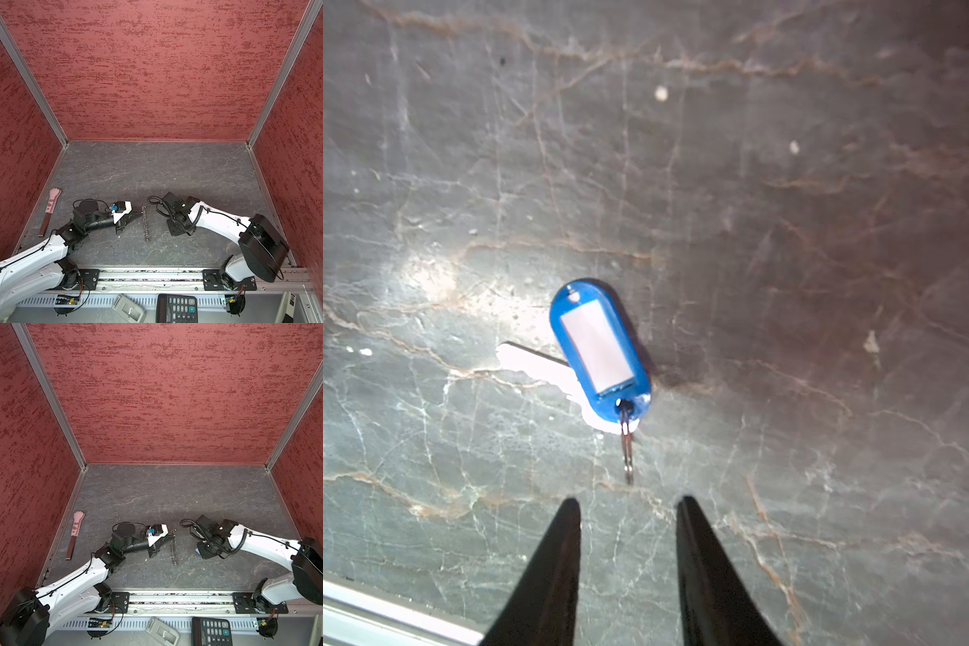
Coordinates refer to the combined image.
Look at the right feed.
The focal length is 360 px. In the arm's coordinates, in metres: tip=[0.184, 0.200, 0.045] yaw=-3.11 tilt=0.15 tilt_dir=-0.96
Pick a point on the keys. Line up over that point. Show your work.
Keys: pixel (599, 347)
Going straight down, the gripper lands at: (634, 433)
Offset right in the image ≈ -0.012 m
Offset up in the image ≈ 0.030 m
Image right, in the arm's axes = (cos(yaw), sin(yaw)) = (cos(-3.11), sin(-3.11)) = (-1.000, -0.032)
Image up, in the arm's axes = (-sin(yaw), cos(yaw)) = (0.032, -1.000)
Move = offset right × image right + offset up × image up = -0.012 × (-1.000, -0.032) + 0.030 × (0.032, -1.000) = (0.013, -0.030) m
Goal = tip + move = (0.184, 0.200) + (0.013, -0.030) = (0.197, 0.170) m
Length of the move = √(0.013² + (-0.030)²) = 0.033 m
Already lined up (within 0.02 m)? 0.033 ≥ 0.02, so no
